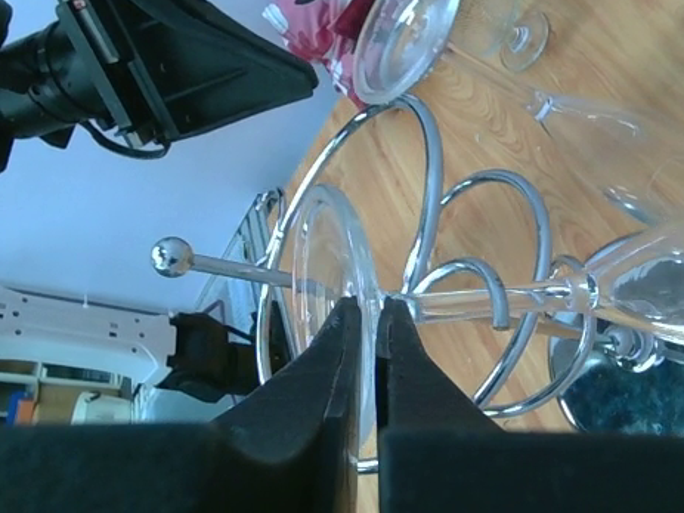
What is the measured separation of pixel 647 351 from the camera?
0.363m

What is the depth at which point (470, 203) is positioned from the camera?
0.564 meters

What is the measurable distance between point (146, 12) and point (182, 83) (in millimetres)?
40

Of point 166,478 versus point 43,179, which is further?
point 43,179

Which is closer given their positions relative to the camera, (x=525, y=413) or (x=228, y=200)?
(x=525, y=413)

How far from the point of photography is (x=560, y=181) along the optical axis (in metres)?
0.478

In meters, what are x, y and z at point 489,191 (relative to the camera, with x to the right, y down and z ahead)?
(0.130, -0.057, 0.546)

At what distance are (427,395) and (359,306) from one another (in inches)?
1.95

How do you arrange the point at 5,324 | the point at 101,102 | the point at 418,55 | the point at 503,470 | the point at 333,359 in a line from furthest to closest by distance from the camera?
the point at 5,324
the point at 101,102
the point at 418,55
the point at 333,359
the point at 503,470

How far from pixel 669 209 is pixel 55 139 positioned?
400 mm

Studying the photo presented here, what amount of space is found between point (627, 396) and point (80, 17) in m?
0.370

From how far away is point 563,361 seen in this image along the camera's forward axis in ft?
1.370

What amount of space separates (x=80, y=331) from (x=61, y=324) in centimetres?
1.9

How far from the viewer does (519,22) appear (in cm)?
55.9

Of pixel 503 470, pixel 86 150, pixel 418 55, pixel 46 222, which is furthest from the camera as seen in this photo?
pixel 46 222

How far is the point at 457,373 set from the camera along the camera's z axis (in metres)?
0.532

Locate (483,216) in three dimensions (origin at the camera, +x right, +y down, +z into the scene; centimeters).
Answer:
(12.5, -3.5, 54.5)

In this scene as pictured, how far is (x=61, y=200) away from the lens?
36.78 inches

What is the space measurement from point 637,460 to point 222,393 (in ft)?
2.441

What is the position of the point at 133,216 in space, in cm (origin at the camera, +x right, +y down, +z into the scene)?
(-30.9, -6.1, 98.4)

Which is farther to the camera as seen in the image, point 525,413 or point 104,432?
point 525,413

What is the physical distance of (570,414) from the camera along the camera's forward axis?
0.407 meters

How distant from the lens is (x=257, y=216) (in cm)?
99.4
